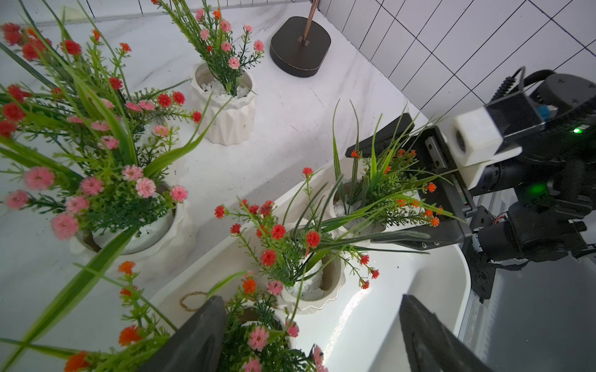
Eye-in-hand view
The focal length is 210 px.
what is distance of the spot at (313, 28) to the camera
A. 537 mm
B. 973 mm
A
the depth at the spot at (325, 316)?
A. 271 mm
B. 578 mm
A
I'd like to know which is nearer the camera: the spot at (149, 147) or the spot at (544, 186).
A. the spot at (544, 186)
B. the spot at (149, 147)
B
Depth to the spot at (336, 110), please.
A. 770 mm
B. 458 mm
C. 273 mm
D. 1294 mm
B
